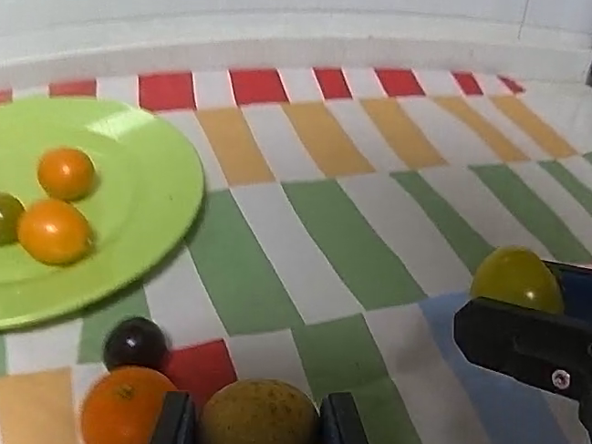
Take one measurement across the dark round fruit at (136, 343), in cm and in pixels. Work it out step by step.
True size ~ 2.7 cm
Endpoints: (103, 343), (168, 344)
Size in the image = sqrt((168 - 103)**2 + (344 - 343)**2) = 65 px
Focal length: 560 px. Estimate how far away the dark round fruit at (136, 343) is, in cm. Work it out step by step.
Depth = focal length * true size / size in the image = 560 * 2.7 / 65 = 23.3 cm
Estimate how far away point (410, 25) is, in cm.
47.3
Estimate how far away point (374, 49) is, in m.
0.467
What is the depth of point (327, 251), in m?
0.301
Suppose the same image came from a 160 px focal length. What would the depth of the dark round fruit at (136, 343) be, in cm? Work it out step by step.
Depth = focal length * true size / size in the image = 160 * 2.7 / 65 = 6.6 cm
